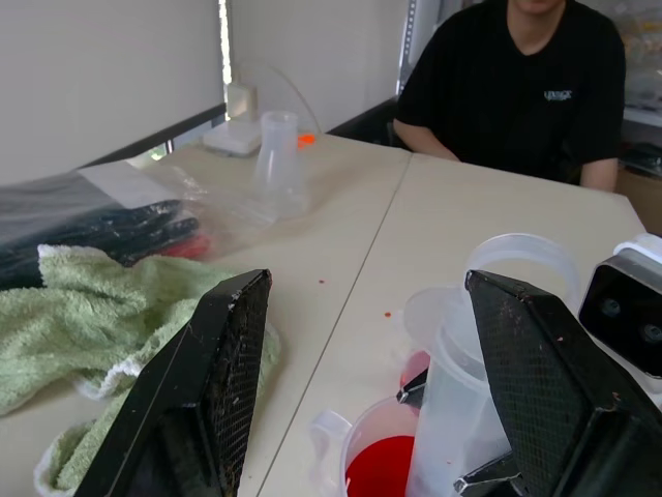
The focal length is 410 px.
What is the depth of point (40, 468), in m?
0.26
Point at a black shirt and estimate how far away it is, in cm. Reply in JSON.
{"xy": [529, 83], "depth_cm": 91.9}
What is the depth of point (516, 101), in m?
0.94
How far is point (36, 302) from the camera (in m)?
0.33
